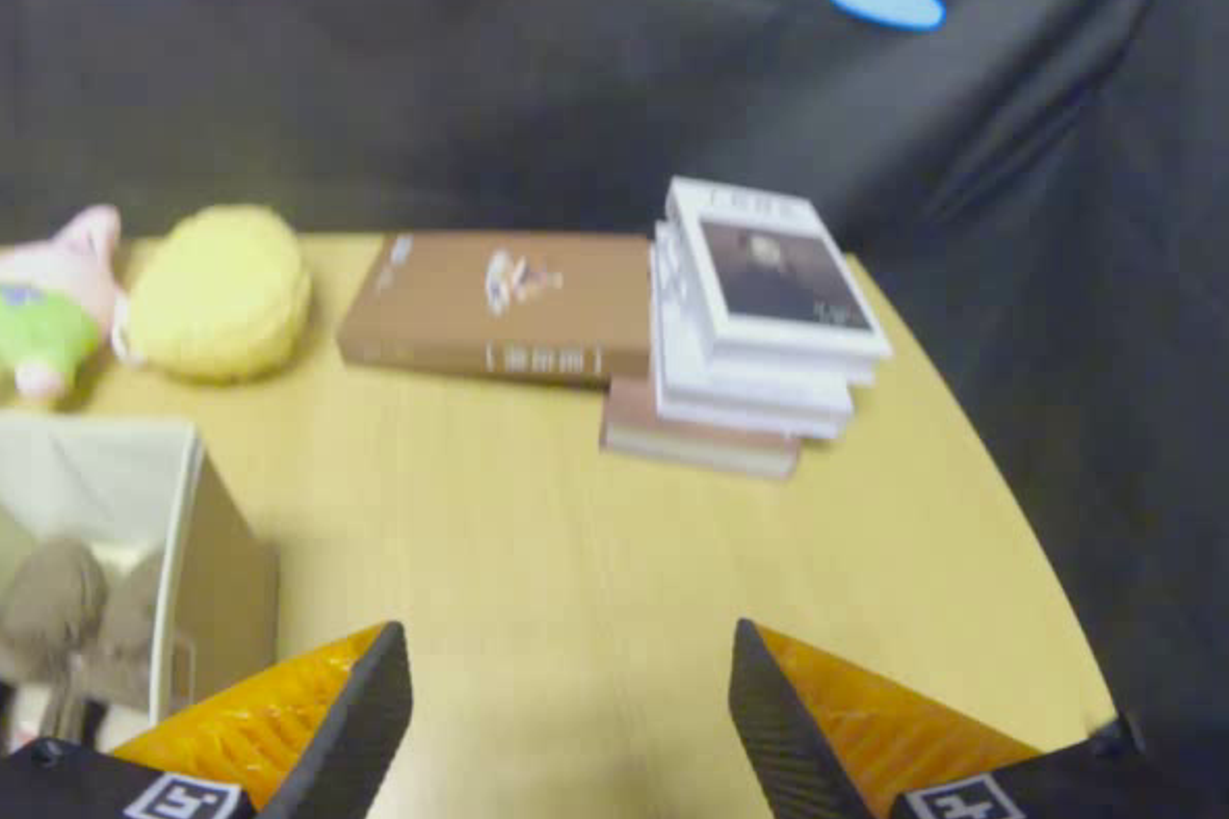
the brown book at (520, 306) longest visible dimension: 26.2 cm
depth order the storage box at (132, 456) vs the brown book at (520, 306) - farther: The brown book
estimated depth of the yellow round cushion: 47.1 cm
